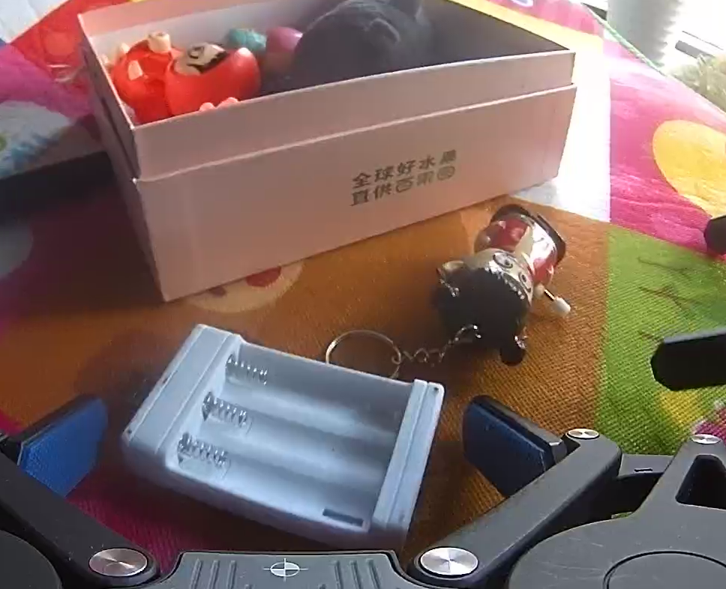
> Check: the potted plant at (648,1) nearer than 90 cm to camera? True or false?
False
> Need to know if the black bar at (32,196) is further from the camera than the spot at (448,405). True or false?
True
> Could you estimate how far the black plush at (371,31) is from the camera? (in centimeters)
The camera is 23.9 cm from the black plush at (371,31).
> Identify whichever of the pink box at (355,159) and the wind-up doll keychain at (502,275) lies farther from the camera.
Farther: the pink box
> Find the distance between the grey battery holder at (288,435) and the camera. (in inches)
The camera is 5.8 in from the grey battery holder at (288,435).
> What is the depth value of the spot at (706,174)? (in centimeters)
It's roughly 29.2 cm from the lens.
